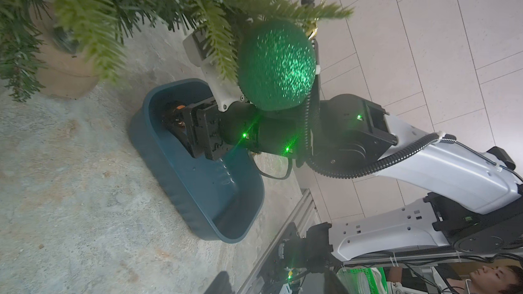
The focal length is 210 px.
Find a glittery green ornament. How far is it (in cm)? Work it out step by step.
Location: (277, 61)
Endpoints: (239, 66), (315, 64)
Size in the image = √((315 − 239)² + (66 − 64)²) = 76 px
Real size ≈ 5.7 cm
Distance from the camera = focal length × real size / size in the image = 210 × 5.7 / 76 = 15.8 cm
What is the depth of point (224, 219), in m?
0.386
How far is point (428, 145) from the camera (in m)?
0.242
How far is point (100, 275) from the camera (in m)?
0.230
